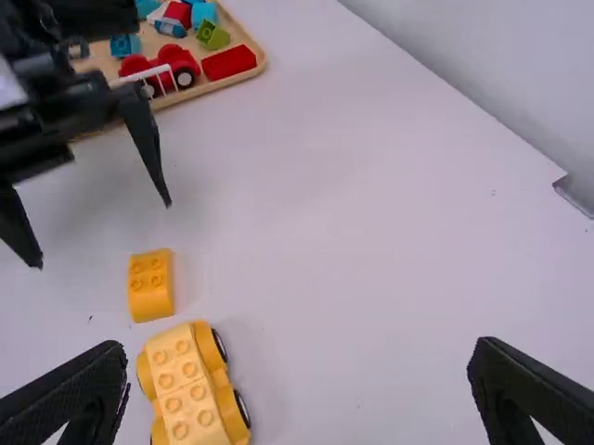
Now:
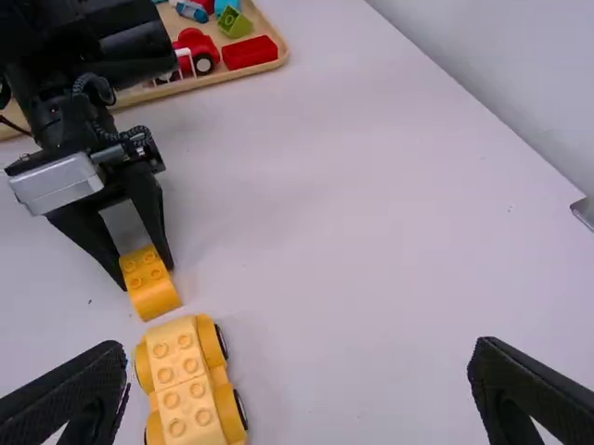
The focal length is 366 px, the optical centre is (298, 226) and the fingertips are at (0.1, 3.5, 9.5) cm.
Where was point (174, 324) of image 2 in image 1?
[172, 331]
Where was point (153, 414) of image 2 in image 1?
[158, 421]
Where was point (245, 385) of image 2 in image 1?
[245, 386]
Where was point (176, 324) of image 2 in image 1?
[174, 332]
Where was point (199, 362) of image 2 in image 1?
[198, 365]
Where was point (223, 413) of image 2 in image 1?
[224, 413]
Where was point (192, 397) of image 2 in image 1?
[193, 400]
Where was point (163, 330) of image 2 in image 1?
[162, 338]
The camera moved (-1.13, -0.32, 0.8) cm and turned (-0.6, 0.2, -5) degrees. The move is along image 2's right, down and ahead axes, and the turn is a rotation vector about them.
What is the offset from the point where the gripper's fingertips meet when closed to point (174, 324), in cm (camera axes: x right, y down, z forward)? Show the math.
In image 1: (172, 331)
Lens distortion: small
Corrected for the turn = (172, 331) rotated by (0.6, -0.2, 5) degrees = (162, 316)
Shift in x = 162 − 174 = -12 px
Pixels from centre = 162 − 298 = -136 px
Depth = (focal length × move right − pixels from centre × move ahead) ÷ shift = (366 × (-1.13) − (-136) × 0.8) ÷ (-12) = (-413.58 − (-108.8)) ÷ (-12) = -304.78 ÷ (-12) = 25.4 cm
Right of the camera = (x − centre x) × depth ÷ focal length = (174 − 298) × 25.4 ÷ 366 = -8.6 cm
Down from the camera = (y − centre y) × depth ÷ focal length = (324 − 226) × 25.4 ÷ 366 = 6.8 cm
From the fingertips = (right, down, depth) − fingertips = (-8.6, 6.8, 25.4) − (0.1, 3.5, 9.5) = (-8.7, 3.3, 15.9) cm
Would closing now pinch that exact spot? no
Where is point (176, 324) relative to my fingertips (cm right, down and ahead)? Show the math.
In image 1: (174, 332)
Lens distortion: small
Corrected for the turn = (174, 332) rotated by (0.6, -0.2, 5) degrees = (164, 317)
Shift in x = 164 − 176 = -12 px
Pixels from centre = 164 − 298 = -134 px
Depth = (focal length × move right − pixels from centre × move ahead) ÷ shift = (366 × (-1.13) − (-134) × 0.8) ÷ (-12) = (-413.58 − (-107.2)) ÷ (-12) = -306.38 ÷ (-12) = 25.5 cm
Right of the camera = (x − centre x) × depth ÷ focal length = (176 − 298) × 25.5 ÷ 366 = -8.5 cm
Down from the camera = (y − centre y) × depth ÷ focal length = (324 − 226) × 25.5 ÷ 366 = 6.8 cm
From the fingertips = (right, down, depth) − fingertips = (-8.5, 6.8, 25.5) − (0.1, 3.5, 9.5) = (-8.6, 3.3, 16.0) cm
Would closing now pinch that exact spot? no
